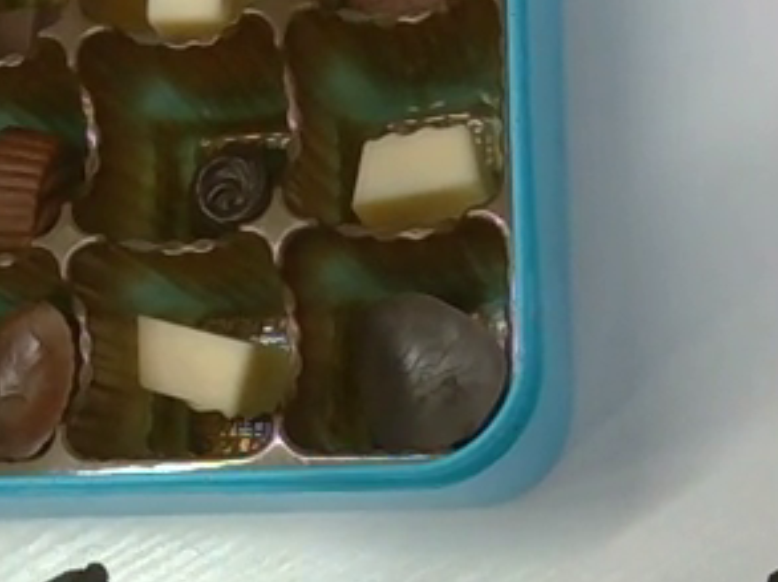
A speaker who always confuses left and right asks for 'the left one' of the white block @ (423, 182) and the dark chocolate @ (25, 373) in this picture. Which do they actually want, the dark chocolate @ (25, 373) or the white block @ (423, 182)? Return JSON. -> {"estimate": "the white block"}
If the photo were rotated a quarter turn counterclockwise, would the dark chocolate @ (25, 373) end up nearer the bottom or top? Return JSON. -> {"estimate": "bottom"}
